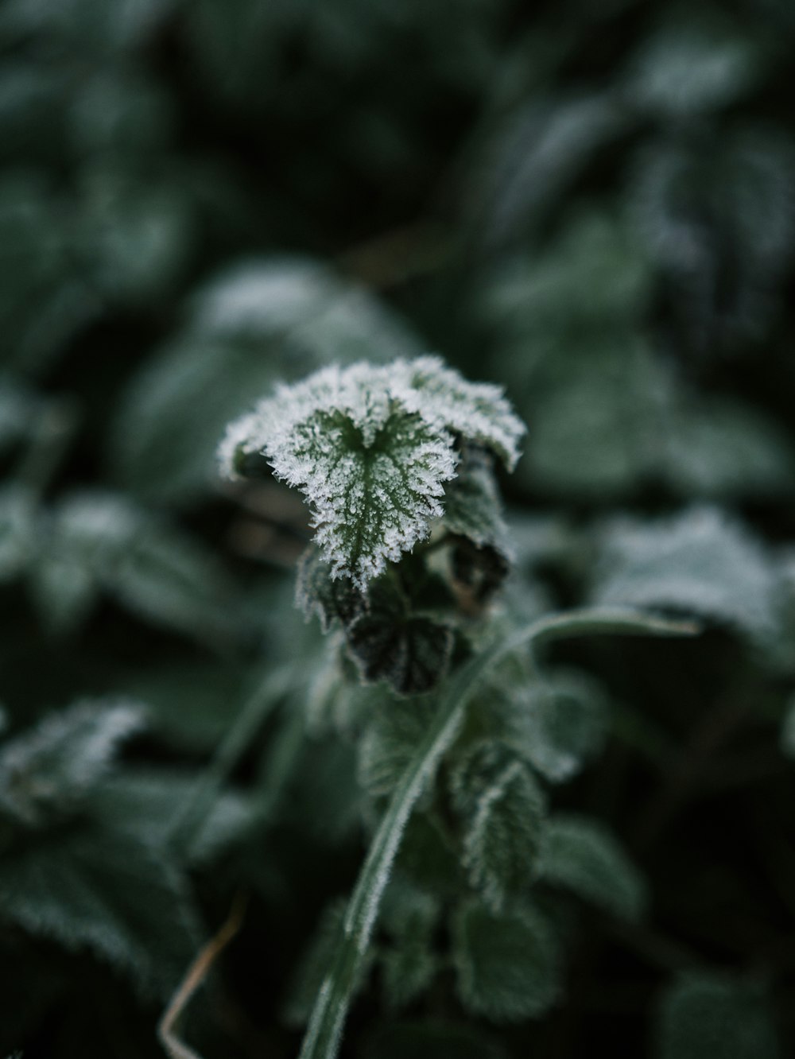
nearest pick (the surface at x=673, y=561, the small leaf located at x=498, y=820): the small leaf located at x=498, y=820
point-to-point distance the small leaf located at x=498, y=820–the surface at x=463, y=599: 0.03 metres
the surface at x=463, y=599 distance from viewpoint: 0.18 metres
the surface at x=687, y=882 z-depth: 0.25 metres
